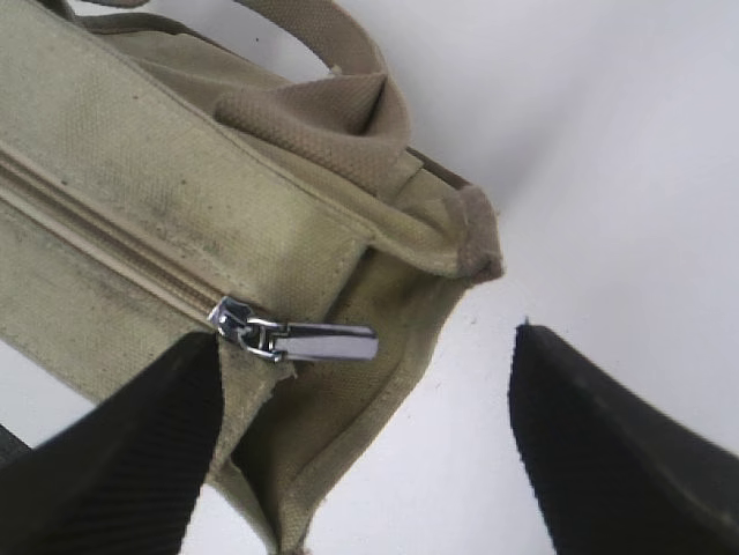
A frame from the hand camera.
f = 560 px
- How far off is pixel column 552, row 302 from whoever took this picture?
- 29.5 centimetres.
- Report the depth value at pixel column 465, row 368.
- 30.7 centimetres.
- From this vantage point, how far off is pixel column 657, row 355?
- 28.6 centimetres.
